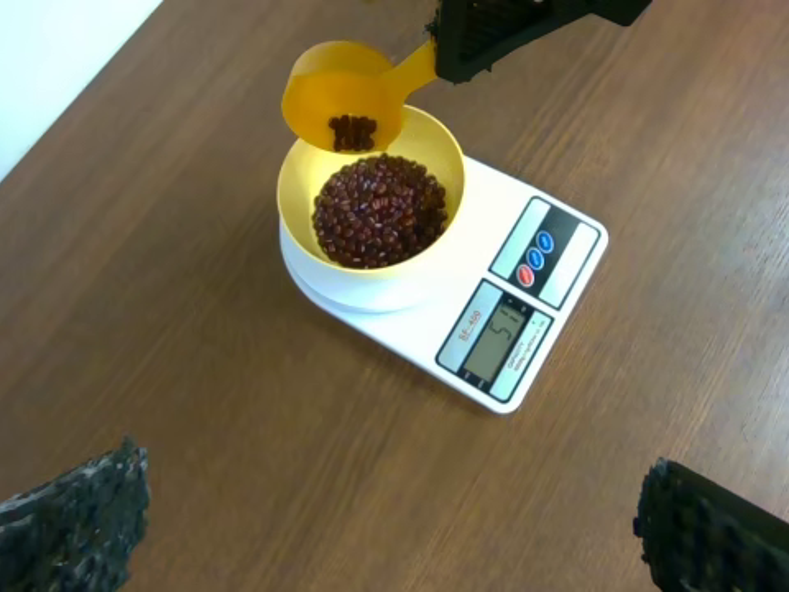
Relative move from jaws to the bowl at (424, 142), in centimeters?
right by 1.5 cm, up by 0.8 cm, forward by 29.4 cm
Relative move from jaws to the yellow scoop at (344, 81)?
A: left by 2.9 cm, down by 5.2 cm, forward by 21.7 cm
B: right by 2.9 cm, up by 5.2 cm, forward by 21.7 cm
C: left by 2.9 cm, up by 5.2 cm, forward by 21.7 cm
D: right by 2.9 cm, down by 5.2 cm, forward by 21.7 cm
C
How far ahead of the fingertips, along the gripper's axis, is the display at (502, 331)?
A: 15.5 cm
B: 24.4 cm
B
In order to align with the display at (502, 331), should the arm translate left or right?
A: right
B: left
A
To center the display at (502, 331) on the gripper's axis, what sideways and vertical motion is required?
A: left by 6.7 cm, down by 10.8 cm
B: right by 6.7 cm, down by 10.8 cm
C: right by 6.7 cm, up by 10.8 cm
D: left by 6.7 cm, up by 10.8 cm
B
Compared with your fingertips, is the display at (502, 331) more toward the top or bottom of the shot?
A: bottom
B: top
B
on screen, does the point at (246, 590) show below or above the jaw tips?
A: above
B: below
B
